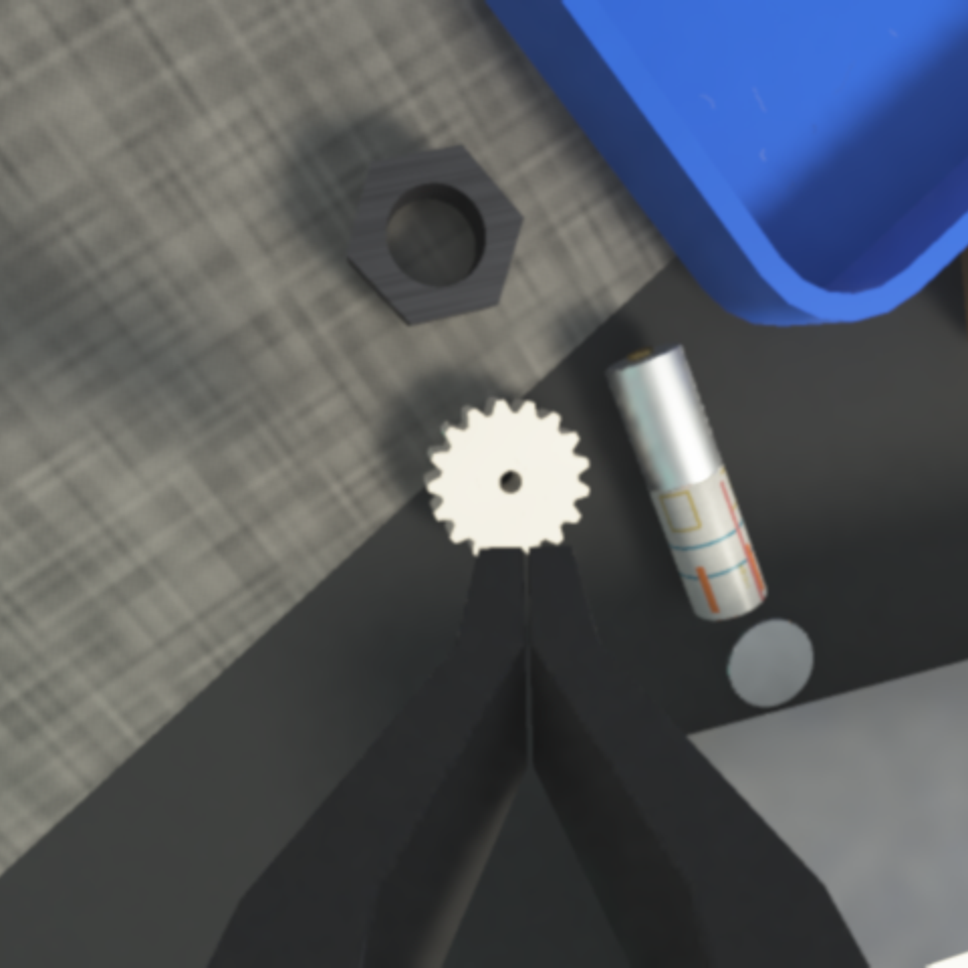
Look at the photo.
Input: is the battery seen at x=686, y=480 left of the jaws
Answer yes or no.
Output: No
Input: The coin seen at x=769, y=662 relative to the end effector axis, up/down, as seen from the wrist camera, in cm? Use signs: + is up.
Output: -5.9
Input: By how much, and which way, is the coin seen at x=769, y=662 off to the side of the gripper, in cm? Use signs: + is right.
Output: 6.5
Input: need to line up on the nut seen at x=462, y=194, how much each way
Report lengths in cm. Positive means right and up.
Output: (-1.2, 5.8)
Input: Sideways adjustment for pixel x=833, y=99, in cm? Positive means right.
Output: 7.4
